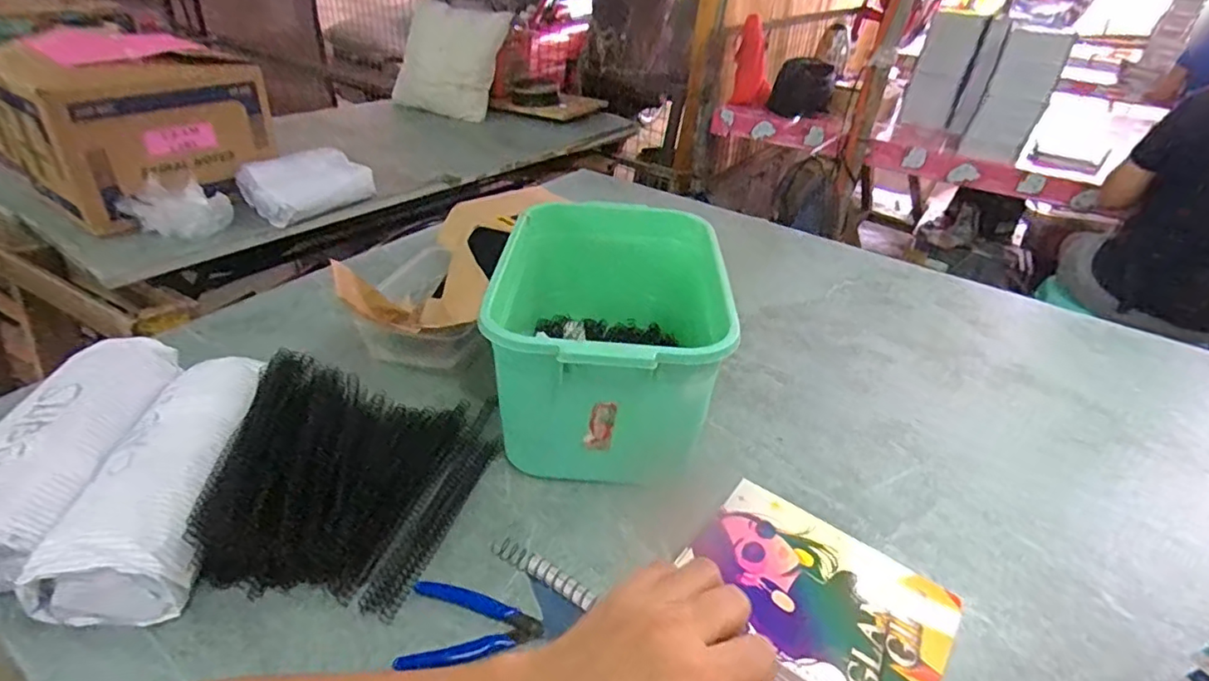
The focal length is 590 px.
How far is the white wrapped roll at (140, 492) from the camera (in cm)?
53.7
